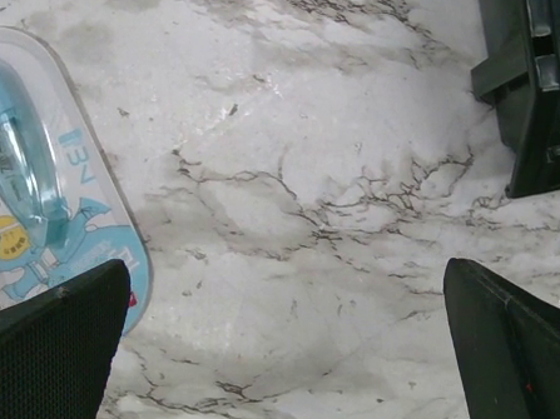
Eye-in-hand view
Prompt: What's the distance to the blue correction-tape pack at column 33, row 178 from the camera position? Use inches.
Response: 10.5 in

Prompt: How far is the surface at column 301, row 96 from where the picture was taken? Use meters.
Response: 0.268 m

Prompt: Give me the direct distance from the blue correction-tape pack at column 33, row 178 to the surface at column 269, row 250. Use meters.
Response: 0.119 m

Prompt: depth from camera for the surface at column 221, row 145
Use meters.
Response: 0.273 m

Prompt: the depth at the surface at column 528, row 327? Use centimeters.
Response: 9.3 cm

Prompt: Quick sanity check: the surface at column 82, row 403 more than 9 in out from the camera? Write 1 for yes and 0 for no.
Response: 0

